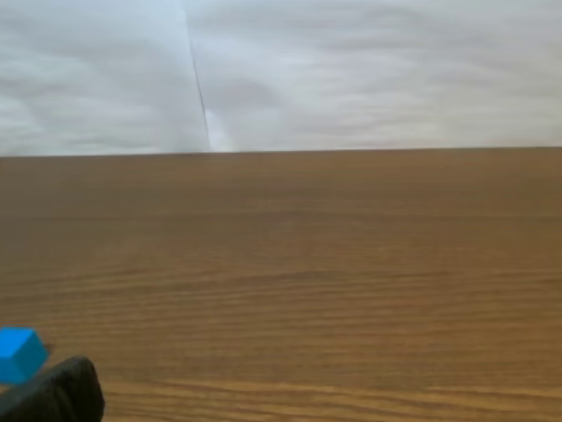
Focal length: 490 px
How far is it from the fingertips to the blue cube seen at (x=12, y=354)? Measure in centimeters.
30.9
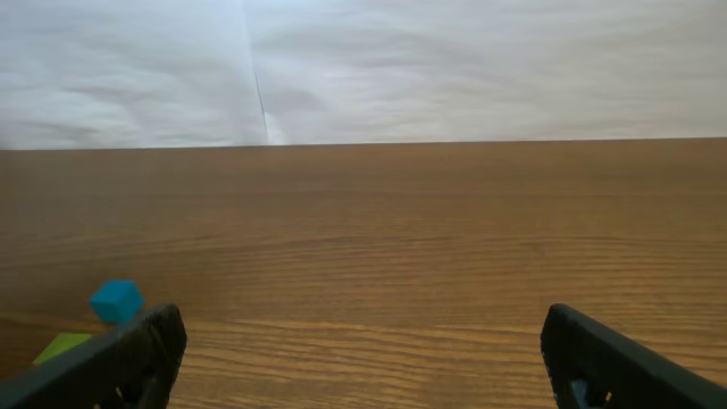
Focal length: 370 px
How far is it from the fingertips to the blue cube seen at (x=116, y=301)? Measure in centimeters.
30.9
